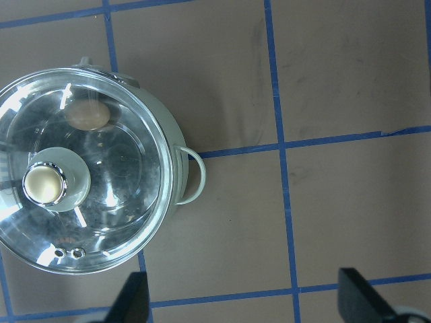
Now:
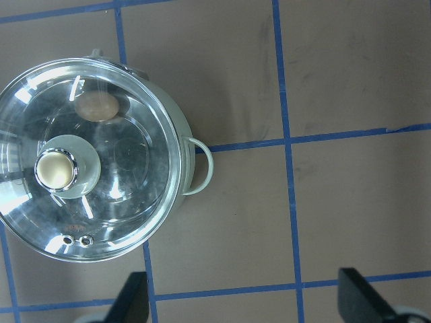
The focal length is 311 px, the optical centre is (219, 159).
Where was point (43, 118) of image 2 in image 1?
[32, 130]
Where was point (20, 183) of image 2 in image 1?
[10, 193]
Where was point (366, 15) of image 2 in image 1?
[360, 17]
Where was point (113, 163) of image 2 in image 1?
[106, 171]
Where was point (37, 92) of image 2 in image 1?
[23, 104]
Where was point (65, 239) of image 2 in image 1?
[57, 252]
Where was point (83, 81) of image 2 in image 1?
[72, 90]
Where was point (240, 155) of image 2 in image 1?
[234, 160]
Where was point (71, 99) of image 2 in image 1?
[60, 108]
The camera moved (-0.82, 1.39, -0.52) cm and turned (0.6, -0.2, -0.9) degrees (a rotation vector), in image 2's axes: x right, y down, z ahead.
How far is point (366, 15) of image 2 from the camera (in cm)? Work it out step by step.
In image 1: (360, 17)
Lens distortion: small
With the camera's turn undone = (360, 17) rotated by (-0.6, 0.2, 0.9) degrees = (363, 23)
Disparity in y = 23 - 15 = 8 px, too small to triangulate
Estimated depth ≈ 46.6 cm
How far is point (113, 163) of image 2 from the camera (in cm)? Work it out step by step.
In image 1: (106, 171)
Lens distortion: small
With the camera's turn undone = (106, 171) rotated by (-0.6, 0.2, 0.9) degrees = (107, 172)
Disparity in y = 172 - 163 = 9 px, too small to triangulate
Estimated depth ≈ 46.0 cm
